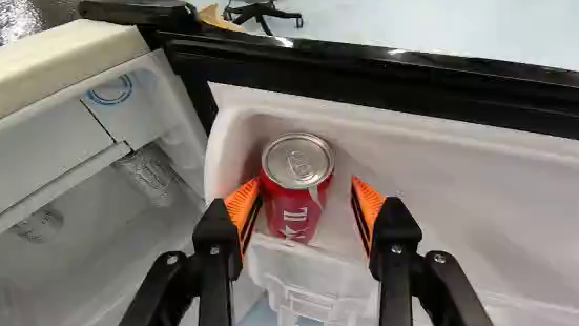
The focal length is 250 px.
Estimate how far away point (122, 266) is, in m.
0.50
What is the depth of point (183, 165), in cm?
42.6
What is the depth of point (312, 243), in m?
0.25
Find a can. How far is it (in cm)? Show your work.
Pixel: (297, 161)
Edge pixels: (261, 179), (326, 192)
Size in pixels = sqrt((326 - 261)^2 + (192 - 179)^2) = 66 px
Actual size ≈ 4.8 cm
Distance = focal length * actual size / size in pixels = 250 * 4.8 / 66 = 18.2 cm
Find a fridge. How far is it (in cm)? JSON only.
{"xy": [505, 156], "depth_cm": 16.2}
